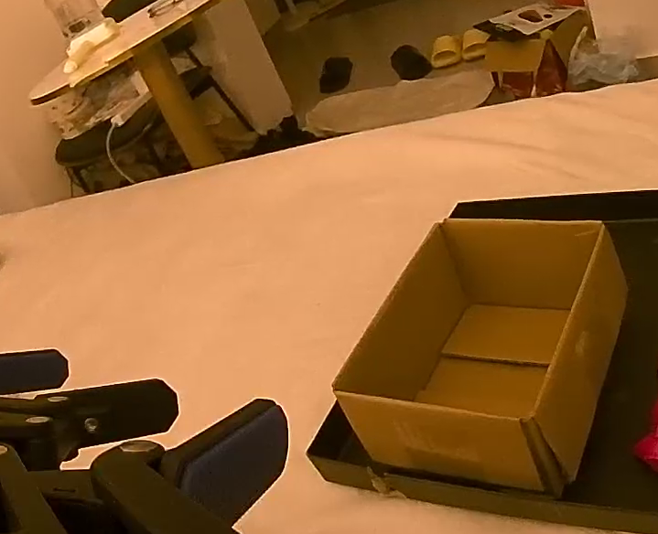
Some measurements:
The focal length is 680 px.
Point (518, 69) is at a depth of 177cm.
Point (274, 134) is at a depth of 228cm.
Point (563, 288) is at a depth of 56cm.
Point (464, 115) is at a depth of 95cm.
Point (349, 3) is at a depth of 346cm.
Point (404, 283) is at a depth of 55cm.
